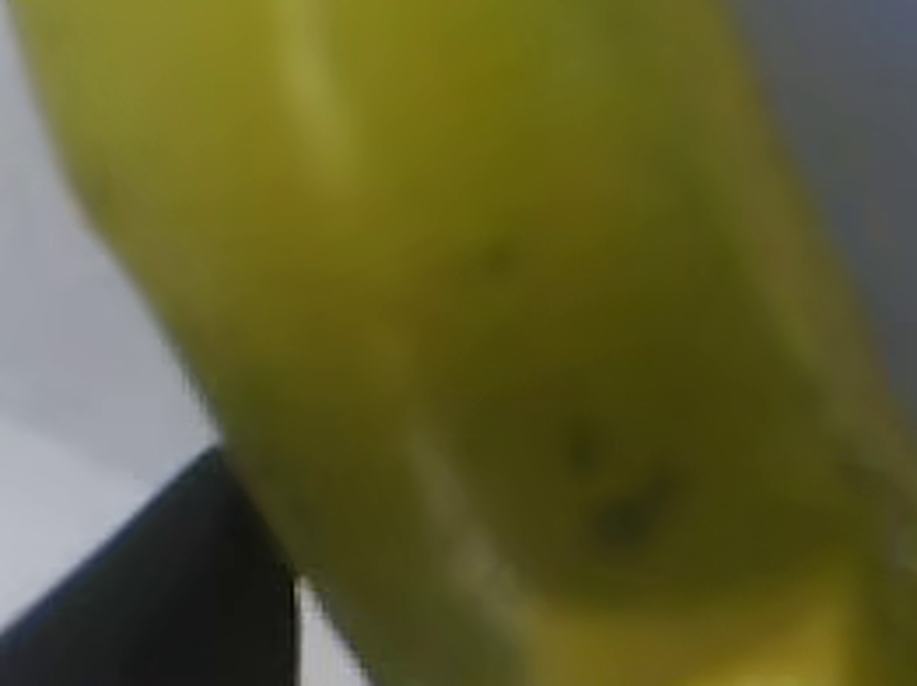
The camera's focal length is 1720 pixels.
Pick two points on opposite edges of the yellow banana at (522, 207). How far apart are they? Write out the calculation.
Real size ≈ 3.0 cm
Endpoints: (192, 374), (749, 94)
Size in pixels = √((749 - 192)² + (374 - 94)²) = 623 px
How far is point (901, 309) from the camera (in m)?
0.12
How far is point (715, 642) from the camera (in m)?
0.09
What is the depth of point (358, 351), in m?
0.08
